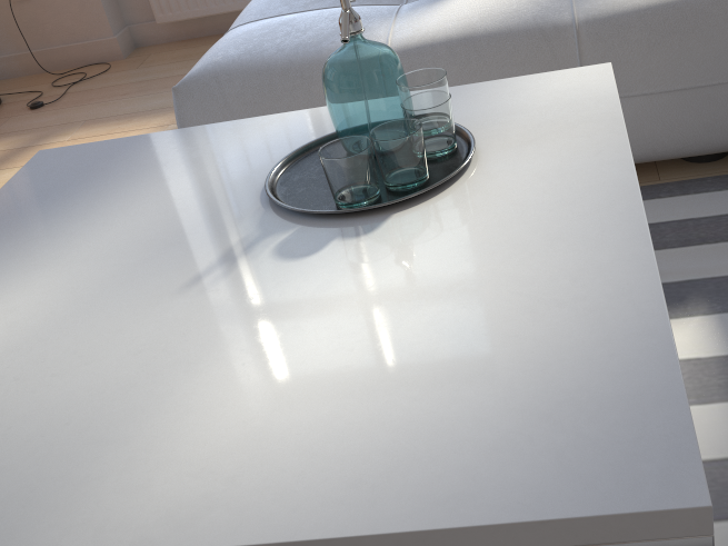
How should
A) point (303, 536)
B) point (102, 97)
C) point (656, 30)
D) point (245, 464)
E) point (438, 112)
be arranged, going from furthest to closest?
1. point (102, 97)
2. point (656, 30)
3. point (438, 112)
4. point (245, 464)
5. point (303, 536)

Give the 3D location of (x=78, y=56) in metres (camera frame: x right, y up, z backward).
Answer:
(-1.18, 0.90, -4.23)

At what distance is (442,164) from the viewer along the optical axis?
4.85ft

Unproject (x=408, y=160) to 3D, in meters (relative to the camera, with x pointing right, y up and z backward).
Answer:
(0.06, 0.16, -1.40)

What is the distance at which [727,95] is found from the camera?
6.79 ft

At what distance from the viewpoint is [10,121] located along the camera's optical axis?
377 cm

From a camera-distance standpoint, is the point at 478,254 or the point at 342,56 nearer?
the point at 478,254

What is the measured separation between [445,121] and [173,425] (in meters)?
0.66

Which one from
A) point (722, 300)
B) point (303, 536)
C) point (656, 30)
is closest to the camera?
point (303, 536)

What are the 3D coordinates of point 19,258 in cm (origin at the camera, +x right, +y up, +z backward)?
(-51, 2, -152)

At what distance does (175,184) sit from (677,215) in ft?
3.48

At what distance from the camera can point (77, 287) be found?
1396 millimetres

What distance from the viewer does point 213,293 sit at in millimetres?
1292

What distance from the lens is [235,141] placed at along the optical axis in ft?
5.78

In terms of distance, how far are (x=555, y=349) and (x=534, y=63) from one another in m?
1.22

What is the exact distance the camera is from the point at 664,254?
1939 mm

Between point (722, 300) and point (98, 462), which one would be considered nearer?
point (98, 462)

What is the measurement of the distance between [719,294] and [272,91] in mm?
1066

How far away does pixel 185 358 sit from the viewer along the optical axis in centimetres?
117

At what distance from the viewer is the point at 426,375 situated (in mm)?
1028

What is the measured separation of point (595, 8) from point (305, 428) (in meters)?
1.43

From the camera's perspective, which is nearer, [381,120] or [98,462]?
[98,462]

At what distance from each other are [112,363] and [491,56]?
1225 millimetres
